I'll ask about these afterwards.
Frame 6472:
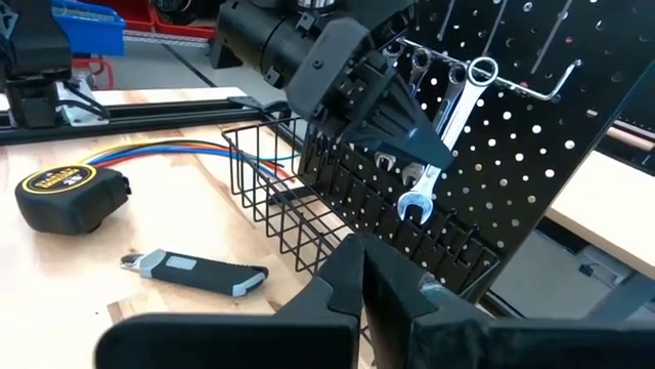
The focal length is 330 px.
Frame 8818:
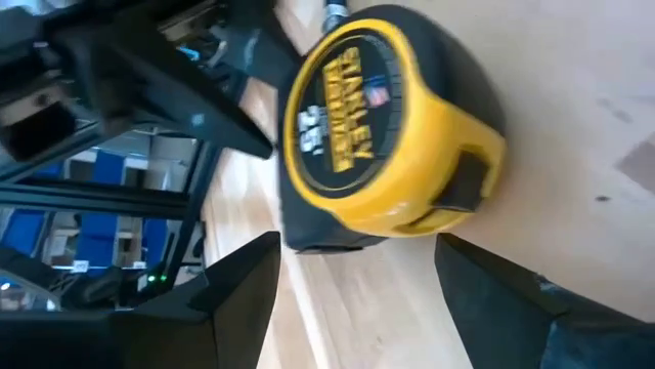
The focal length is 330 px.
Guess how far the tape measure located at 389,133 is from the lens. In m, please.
0.094 meters

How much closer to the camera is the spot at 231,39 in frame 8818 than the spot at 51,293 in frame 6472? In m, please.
0.117 meters

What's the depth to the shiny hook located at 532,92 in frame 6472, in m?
0.248 meters

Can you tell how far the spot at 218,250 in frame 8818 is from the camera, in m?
0.409 meters

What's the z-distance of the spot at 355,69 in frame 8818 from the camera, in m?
0.108 meters

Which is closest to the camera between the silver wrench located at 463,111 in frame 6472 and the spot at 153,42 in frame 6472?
the silver wrench located at 463,111 in frame 6472

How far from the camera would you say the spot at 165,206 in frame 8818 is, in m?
0.467 meters

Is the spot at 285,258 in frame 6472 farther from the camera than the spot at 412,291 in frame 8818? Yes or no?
yes

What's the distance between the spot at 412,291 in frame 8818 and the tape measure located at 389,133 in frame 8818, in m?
0.084 meters

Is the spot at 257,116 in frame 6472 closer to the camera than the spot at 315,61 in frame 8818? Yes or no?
no

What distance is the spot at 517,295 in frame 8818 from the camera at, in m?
0.067 meters

